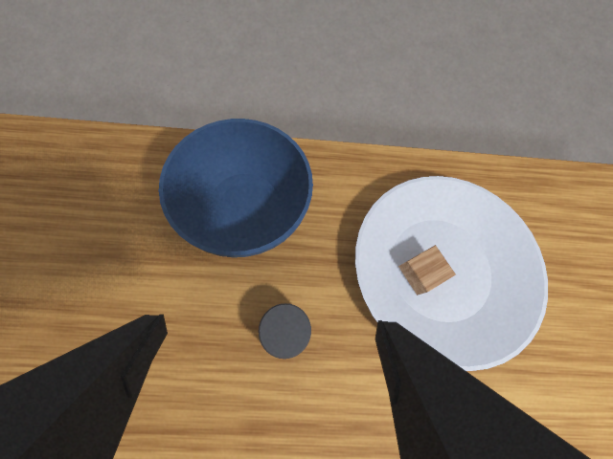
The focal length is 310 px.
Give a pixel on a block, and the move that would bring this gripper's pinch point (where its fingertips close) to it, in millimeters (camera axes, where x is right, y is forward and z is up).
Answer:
(426, 271), offset (106, 139, 0)

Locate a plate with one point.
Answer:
[480, 257]

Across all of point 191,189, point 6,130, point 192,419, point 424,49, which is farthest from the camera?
point 424,49

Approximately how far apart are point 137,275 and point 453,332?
0.846ft

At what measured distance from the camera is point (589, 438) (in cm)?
24.0

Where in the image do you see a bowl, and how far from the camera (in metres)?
[236, 187], 0.281 metres

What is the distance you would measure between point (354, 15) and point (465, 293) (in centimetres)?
148.6

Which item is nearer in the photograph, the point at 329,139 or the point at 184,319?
the point at 184,319

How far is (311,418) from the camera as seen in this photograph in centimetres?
23.1

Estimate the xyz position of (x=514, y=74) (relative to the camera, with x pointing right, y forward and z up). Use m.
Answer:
(0.882, 1.332, 0.659)

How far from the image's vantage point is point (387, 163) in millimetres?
304

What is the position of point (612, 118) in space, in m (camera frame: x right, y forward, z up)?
(1.259, 1.294, 0.459)

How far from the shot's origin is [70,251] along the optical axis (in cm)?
25.7

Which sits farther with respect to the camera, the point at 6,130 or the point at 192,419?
the point at 6,130

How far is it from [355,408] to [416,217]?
0.16m

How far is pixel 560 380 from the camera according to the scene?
0.828 ft

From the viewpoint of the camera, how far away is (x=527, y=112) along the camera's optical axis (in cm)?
127.1

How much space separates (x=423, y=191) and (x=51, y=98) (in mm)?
1406

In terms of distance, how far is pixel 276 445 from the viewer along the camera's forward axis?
0.22 meters

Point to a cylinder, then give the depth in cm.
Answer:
(284, 331), 21.9 cm

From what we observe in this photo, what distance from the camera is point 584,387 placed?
0.826ft
